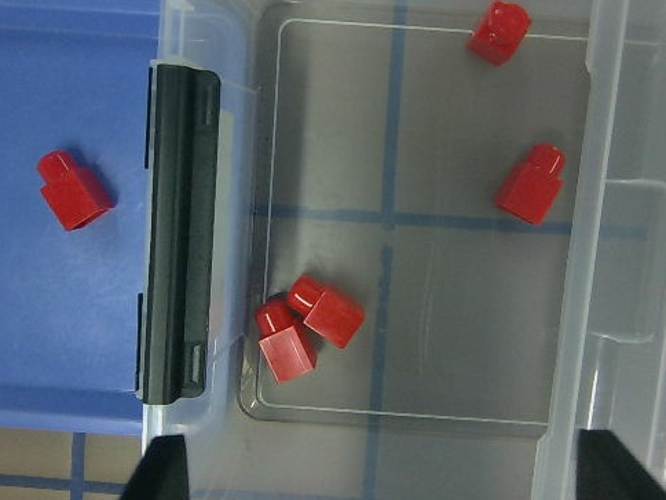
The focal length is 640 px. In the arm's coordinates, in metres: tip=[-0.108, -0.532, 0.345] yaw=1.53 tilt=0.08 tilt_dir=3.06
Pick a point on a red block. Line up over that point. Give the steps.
Red block: pixel (527, 193)
Going straight down, the gripper lands at: (347, 274)
Error right in the image ≈ 0.127 m
Error up in the image ≈ 0.060 m
Image right, in the arm's axes = (cos(yaw), sin(yaw)) = (cos(1.53), sin(1.53)) = (0.041, 0.999)
Image up, in the arm's axes = (-sin(yaw), cos(yaw)) = (-0.999, 0.041)
Move = error right × image right + error up × image up = 0.127 × (0.041, 0.999) + 0.060 × (-0.999, 0.041) = (-0.055, 0.129) m
Target = tip + move = (-0.108, -0.532) + (-0.055, 0.129) = (-0.163, -0.403) m
Distance to move = √((-0.055)² + 0.129²) = 0.140 m
Lined up before the move (within 0.02 m)? 0.140 ≥ 0.02, so no
